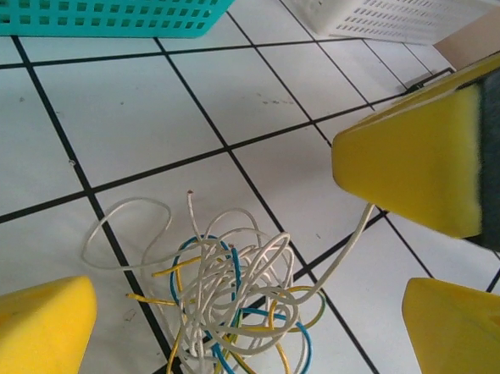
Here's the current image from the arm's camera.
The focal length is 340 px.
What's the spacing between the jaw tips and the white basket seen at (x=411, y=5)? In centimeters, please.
It's 42.2 cm.
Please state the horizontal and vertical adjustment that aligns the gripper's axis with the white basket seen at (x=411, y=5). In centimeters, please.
The gripper should go 19.3 cm right and 7.5 cm up.
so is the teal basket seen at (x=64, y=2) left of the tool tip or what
Yes.
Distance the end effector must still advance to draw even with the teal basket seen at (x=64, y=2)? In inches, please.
6.5 in or so.
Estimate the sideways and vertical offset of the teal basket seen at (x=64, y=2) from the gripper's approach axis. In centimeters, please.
The in-plane displacement from the gripper axis to the teal basket seen at (x=64, y=2) amounts to 11.5 cm left and 7.6 cm up.
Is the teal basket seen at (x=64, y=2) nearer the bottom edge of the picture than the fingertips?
No.
